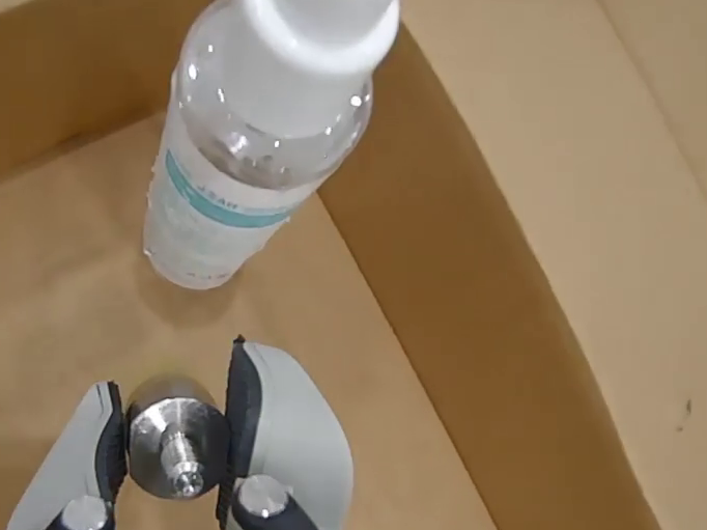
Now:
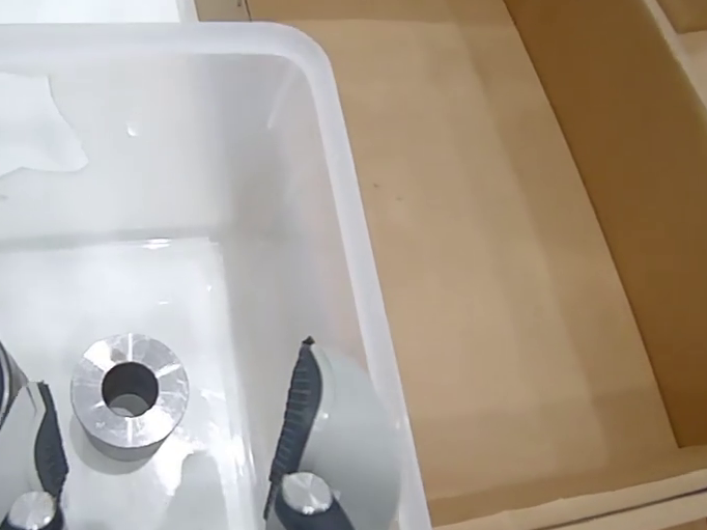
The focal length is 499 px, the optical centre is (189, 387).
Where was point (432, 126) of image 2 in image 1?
out of view
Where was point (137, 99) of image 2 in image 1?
out of view
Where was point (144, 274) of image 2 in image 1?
out of view
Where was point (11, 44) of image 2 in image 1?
out of view
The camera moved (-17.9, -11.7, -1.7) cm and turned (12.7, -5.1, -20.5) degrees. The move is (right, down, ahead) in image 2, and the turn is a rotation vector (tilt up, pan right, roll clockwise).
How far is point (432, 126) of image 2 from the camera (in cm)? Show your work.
Match in image 1: out of view, so can't triangulate
Estimated depth: about 26.1 cm
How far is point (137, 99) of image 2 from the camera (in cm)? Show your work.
Match in image 1: out of view, so can't triangulate
Estimated depth: about 15.4 cm
